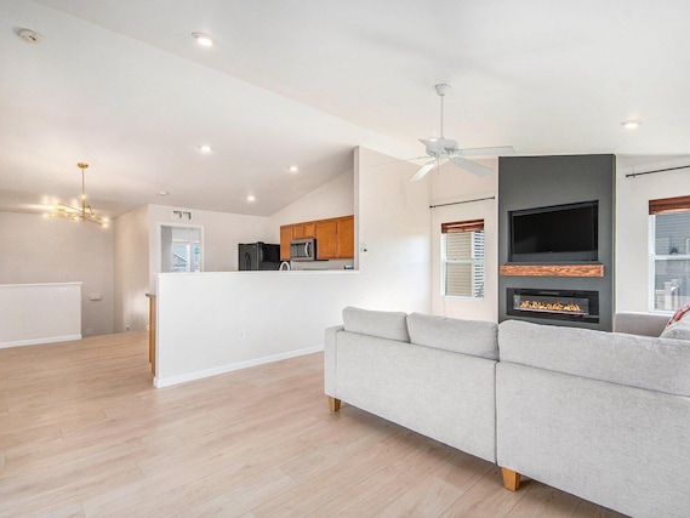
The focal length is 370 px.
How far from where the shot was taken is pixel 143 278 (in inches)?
268

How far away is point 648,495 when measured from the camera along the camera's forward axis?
4.91 feet

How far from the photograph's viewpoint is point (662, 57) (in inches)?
91.9

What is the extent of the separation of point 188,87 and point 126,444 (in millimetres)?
3088

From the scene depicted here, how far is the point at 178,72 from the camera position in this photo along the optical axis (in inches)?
134

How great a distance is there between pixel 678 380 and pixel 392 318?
152 centimetres

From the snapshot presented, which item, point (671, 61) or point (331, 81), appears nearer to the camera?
point (671, 61)

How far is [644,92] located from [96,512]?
445cm

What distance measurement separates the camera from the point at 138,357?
4.68 metres

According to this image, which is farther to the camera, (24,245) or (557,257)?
(24,245)

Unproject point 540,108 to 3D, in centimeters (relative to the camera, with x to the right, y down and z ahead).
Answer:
(183, -141, 340)

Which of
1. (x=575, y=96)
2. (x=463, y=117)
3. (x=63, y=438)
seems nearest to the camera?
(x=63, y=438)

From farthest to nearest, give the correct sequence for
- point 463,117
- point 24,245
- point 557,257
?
point 24,245, point 557,257, point 463,117

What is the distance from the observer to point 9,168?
4710 mm

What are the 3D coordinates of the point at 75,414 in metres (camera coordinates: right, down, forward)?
(-2.09, 1.21, 2.97)

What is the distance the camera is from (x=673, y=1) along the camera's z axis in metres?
1.87

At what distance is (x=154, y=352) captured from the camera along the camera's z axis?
3.86 metres

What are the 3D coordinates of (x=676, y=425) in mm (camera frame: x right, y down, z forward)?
(1333, 668, 1443)

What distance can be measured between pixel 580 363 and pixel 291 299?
11.5ft

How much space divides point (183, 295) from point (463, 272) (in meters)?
4.59

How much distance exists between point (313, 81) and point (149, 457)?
3217mm

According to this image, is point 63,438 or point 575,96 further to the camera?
point 575,96

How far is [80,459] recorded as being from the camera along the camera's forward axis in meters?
2.30
